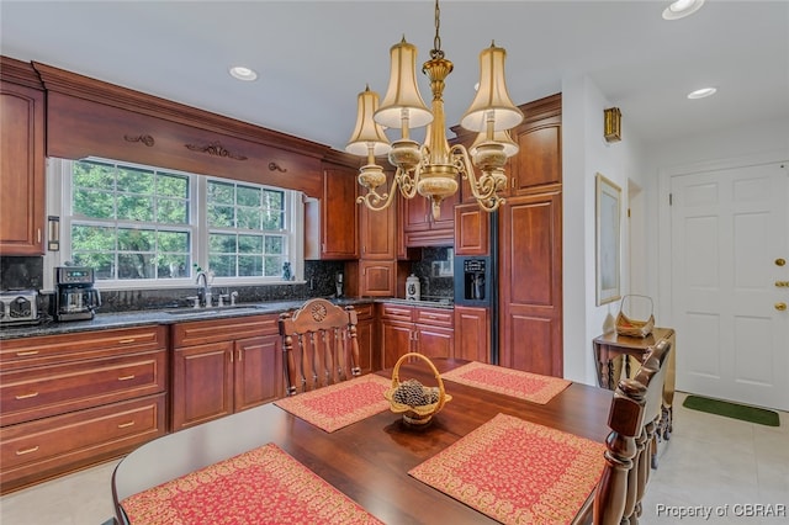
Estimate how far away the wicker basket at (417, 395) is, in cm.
117.7
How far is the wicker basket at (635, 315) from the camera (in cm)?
275.6
